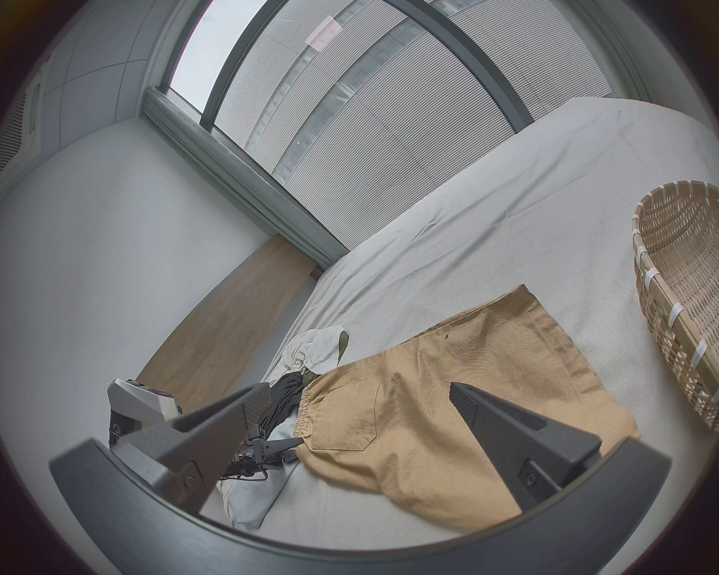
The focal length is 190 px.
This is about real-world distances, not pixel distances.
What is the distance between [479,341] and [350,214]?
1236 mm

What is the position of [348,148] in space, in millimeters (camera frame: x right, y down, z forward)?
(-59, -853, 1025)

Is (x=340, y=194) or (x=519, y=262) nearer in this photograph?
(x=519, y=262)

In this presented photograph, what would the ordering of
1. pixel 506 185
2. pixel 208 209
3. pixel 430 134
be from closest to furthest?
pixel 506 185
pixel 430 134
pixel 208 209

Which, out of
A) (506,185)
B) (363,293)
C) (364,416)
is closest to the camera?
(364,416)

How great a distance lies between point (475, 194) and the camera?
52.7cm

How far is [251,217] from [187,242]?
515 mm

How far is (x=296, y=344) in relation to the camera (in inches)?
24.12

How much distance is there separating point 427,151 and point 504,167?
0.571 metres

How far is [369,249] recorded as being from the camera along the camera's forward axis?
99.7cm

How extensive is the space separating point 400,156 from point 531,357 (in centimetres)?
117.2

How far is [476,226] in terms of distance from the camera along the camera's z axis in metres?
0.411

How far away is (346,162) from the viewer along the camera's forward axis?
108.4cm

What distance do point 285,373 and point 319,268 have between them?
3.472 feet

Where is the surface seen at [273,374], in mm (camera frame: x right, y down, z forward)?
(-291, 296, 599)

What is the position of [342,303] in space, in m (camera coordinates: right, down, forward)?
(-0.059, 0.057, 0.729)

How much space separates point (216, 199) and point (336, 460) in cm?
170.2

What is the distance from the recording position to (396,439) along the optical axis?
0.666 feet

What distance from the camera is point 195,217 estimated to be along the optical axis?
103.4cm

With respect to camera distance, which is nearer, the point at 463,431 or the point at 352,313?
the point at 463,431

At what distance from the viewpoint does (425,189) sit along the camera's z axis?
41.26 inches

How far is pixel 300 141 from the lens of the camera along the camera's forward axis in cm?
106.0

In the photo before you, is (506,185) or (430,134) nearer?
(506,185)
